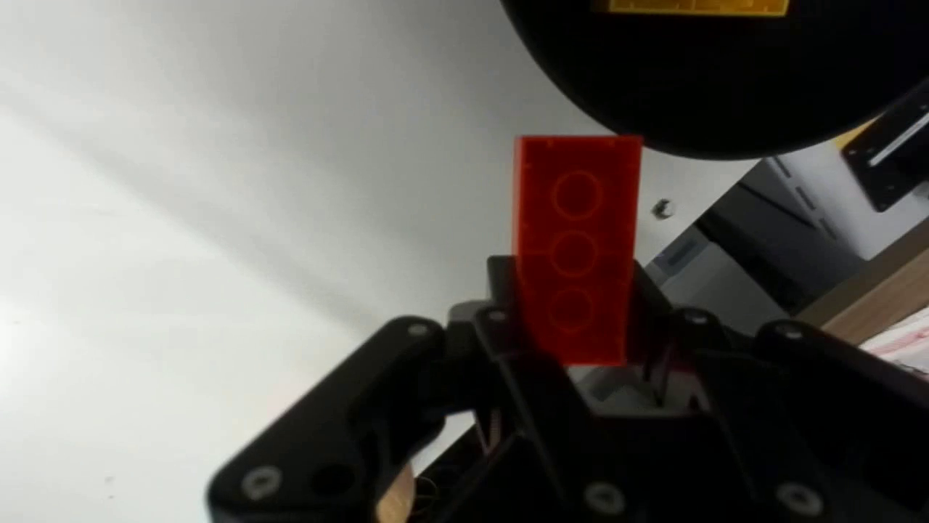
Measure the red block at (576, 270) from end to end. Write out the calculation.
Actual size ≈ 6.1 cm
Edge pixels: (574, 364), (579, 137)
Size in pixels = √((579 - 574)² + (364 - 137)²) = 227 px
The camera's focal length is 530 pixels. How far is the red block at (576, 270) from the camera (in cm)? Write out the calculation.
Distance from the camera = focal length · actual size / size in pixels = 530 · 6.1 / 227 = 14.2 cm
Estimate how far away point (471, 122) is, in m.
0.213
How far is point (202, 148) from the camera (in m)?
0.202
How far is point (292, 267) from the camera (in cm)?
23.3
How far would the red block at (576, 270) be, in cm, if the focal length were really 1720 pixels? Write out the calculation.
Distance from the camera = focal length · actual size / size in pixels = 1720 · 6.1 / 227 = 46.2 cm
